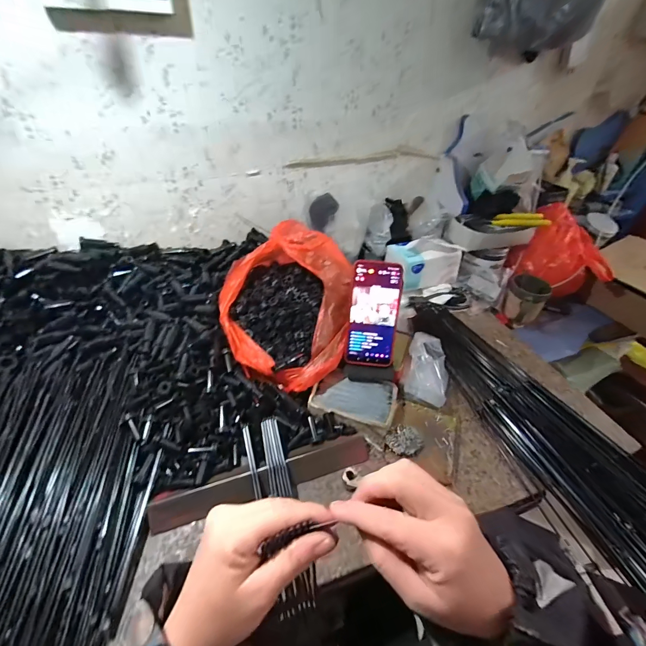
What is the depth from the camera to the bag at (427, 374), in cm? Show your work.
Edges: (423, 332), (424, 403)
Physical size parallel to the image plane ≈ 12.2 cm
Apparent size = √((424 - 423)² + (403 - 332)²) = 71 px
Focal length ≈ 340 px
Depth = focal length · physical size / apparent size = 340 · 12.2 / 71 = 58.4 cm
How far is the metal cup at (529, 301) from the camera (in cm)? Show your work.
Edges: (521, 274), (521, 326)
Physical size parallel to the image plane ≈ 12.1 cm
Apparent size = 326 - 274 = 52 px
Depth = focal length · physical size / apparent size = 340 · 12.1 / 52 = 79.1 cm
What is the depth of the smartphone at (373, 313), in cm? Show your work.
Edges: (380, 261), (369, 366)
Physical size parallel to the image plane ≈ 16.7 cm
Apparent size = √((380 - 369)² + (366 - 261)²) = 106 px
Depth = focal length · physical size / apparent size = 340 · 16.7 / 106 = 53.6 cm
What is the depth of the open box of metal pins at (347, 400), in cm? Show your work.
Edges: (311, 393), (394, 412)
Physical size parallel to the image plane ≈ 13.5 cm
Apparent size = √((394 - 311)² + (412 - 393)²) = 85 px
Depth = focal length · physical size / apparent size = 340 · 13.5 / 85 = 54.0 cm
